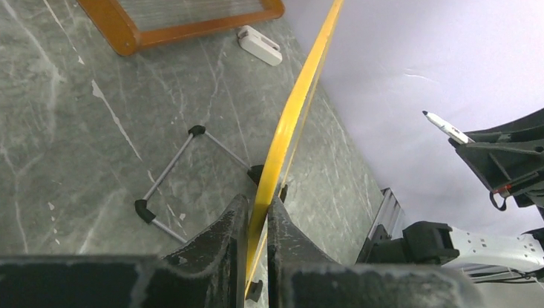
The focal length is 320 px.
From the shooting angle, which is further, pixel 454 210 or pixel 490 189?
pixel 454 210

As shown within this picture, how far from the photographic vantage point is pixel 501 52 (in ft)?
2.27

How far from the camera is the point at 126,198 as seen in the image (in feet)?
1.04

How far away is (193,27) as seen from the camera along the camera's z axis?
492 millimetres

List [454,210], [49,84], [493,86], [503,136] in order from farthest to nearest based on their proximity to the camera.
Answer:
1. [454,210]
2. [493,86]
3. [503,136]
4. [49,84]

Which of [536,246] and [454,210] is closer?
[536,246]

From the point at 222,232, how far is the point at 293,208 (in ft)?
1.43

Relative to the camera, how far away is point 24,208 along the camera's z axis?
251mm

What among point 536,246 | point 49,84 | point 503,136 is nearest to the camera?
point 49,84

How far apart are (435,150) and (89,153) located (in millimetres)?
778

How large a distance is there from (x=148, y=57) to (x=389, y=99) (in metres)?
0.62

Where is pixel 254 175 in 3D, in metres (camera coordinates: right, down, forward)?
(-0.026, 0.032, 0.472)

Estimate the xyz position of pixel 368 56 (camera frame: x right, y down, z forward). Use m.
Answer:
(0.247, -0.248, 0.823)

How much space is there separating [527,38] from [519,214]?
40.4 cm

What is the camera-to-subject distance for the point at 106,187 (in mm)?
307

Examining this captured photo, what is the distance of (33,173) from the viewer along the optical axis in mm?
265

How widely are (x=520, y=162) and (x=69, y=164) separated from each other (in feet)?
1.51

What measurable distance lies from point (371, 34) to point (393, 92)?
15.5 centimetres

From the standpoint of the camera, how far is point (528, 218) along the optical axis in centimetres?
75.6

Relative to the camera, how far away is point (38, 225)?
0.25 m

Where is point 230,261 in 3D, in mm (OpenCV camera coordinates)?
(-10, 26, 77)

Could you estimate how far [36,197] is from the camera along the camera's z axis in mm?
260

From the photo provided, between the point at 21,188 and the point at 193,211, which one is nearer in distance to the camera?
the point at 21,188
